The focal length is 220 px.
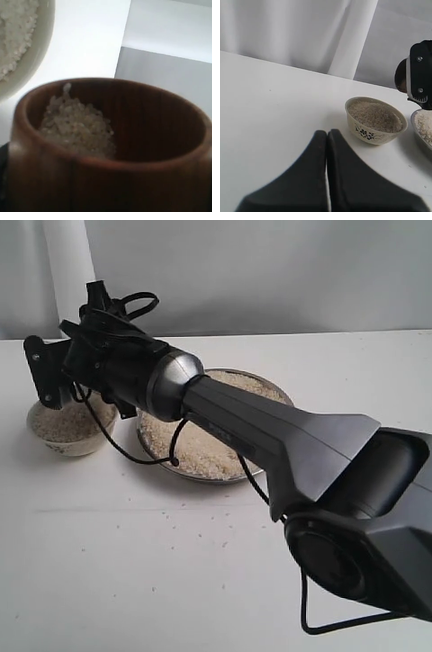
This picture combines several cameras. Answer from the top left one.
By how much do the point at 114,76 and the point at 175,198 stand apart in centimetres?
35.3

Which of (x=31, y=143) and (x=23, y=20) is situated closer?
(x=31, y=143)

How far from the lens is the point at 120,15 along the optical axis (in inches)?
12.82

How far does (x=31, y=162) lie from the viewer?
64mm

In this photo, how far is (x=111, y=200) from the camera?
0.189 feet

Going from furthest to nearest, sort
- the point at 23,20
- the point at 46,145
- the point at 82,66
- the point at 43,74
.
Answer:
the point at 82,66
the point at 43,74
the point at 23,20
the point at 46,145

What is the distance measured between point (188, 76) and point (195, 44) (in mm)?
71

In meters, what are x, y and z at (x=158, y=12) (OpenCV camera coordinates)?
(0.078, -0.138, 0.322)

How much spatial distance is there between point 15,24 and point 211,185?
0.14m

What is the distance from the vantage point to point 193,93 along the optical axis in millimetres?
364

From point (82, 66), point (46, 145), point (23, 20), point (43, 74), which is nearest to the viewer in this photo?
point (46, 145)

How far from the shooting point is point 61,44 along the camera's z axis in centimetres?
23.9

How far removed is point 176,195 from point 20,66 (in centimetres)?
12.5

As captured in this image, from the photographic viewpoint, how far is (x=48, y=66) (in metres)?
0.23

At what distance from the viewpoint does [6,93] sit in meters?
0.14

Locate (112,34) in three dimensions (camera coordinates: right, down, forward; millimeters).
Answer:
(10, -108, 324)

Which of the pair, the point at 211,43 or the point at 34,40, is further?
the point at 211,43

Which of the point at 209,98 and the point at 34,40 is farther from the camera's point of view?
the point at 209,98

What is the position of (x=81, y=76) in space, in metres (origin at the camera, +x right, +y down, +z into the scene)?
(-0.033, -0.040, 0.291)

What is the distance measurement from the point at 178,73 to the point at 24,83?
0.29m

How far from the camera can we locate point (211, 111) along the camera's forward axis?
0.35 meters

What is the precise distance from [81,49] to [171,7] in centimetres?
14.9

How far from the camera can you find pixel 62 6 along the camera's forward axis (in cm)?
22.1
